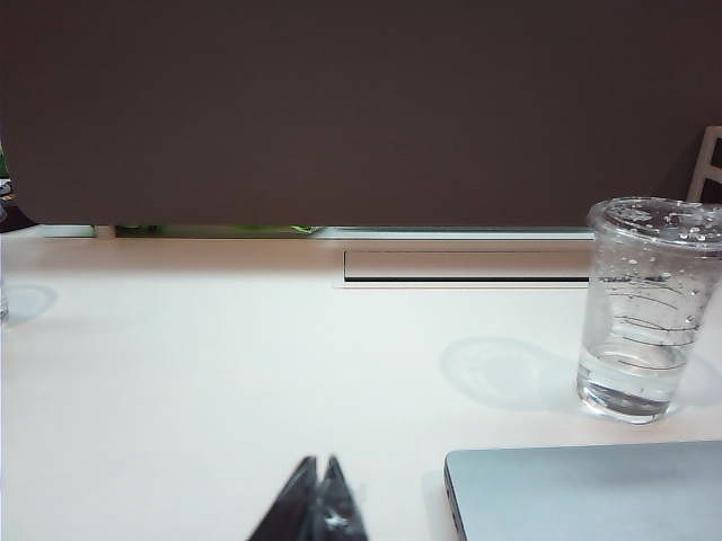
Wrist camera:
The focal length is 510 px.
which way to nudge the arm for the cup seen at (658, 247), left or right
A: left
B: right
B
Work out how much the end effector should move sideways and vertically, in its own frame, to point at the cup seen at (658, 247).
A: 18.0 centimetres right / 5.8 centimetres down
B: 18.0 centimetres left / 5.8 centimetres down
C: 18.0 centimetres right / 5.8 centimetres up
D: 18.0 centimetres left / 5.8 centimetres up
A
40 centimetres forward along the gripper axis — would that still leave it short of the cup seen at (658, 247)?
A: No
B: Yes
A
